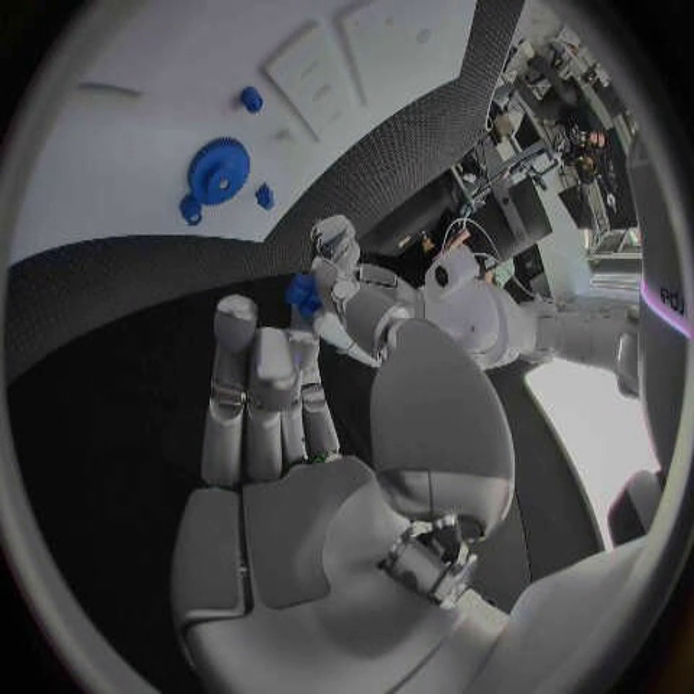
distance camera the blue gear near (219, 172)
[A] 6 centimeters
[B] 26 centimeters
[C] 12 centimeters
[C] 12 centimeters
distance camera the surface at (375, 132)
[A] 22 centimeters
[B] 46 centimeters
[A] 22 centimeters
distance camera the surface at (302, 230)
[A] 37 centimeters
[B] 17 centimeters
[A] 37 centimeters
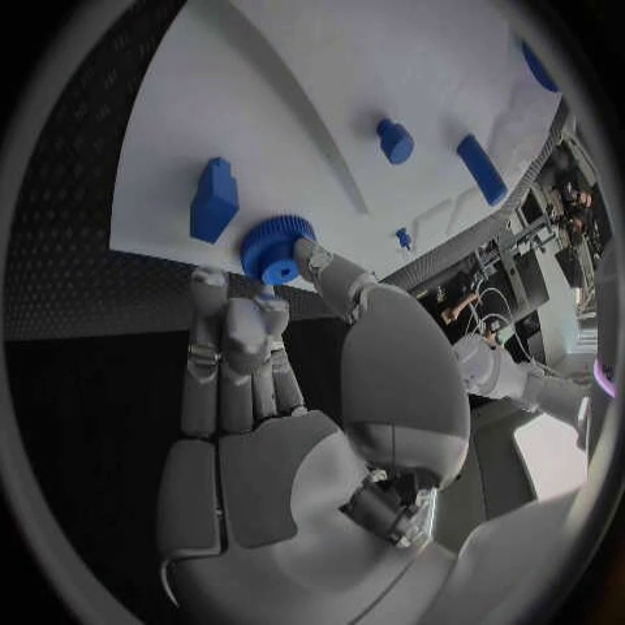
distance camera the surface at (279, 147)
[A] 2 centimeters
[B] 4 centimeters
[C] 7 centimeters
[C] 7 centimeters
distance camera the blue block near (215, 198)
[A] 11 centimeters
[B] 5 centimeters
[B] 5 centimeters
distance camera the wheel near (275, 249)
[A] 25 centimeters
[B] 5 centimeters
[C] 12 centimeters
[C] 12 centimeters
